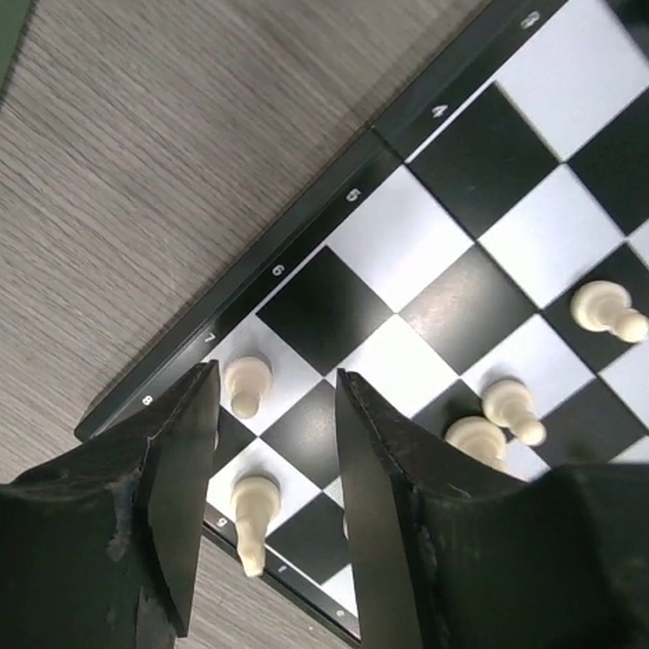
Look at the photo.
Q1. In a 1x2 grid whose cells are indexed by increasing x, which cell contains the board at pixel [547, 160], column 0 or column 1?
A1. Column 1

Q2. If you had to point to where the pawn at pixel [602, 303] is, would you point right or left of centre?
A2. Right

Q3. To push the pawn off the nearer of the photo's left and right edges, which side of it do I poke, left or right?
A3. Left

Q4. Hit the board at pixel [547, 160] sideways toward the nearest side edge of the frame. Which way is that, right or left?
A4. Right

